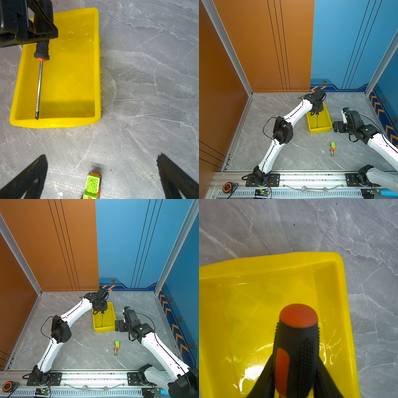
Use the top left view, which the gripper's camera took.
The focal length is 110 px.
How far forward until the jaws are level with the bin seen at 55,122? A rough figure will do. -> 10 cm ahead.
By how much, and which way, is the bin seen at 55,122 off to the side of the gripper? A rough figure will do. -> 9 cm left to line up with the bin seen at 55,122.
